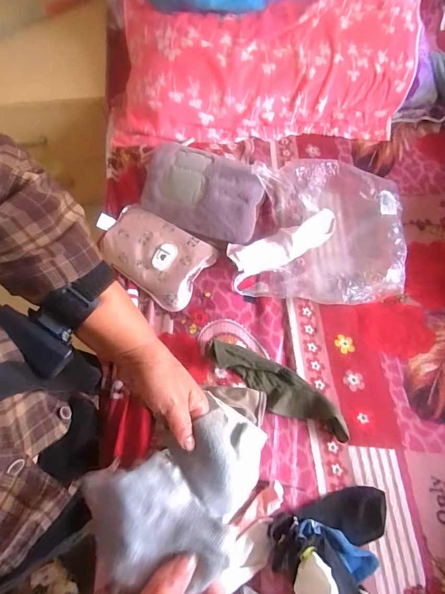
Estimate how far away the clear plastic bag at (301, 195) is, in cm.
75.5
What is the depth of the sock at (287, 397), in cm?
67.3
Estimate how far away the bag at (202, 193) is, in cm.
77.6
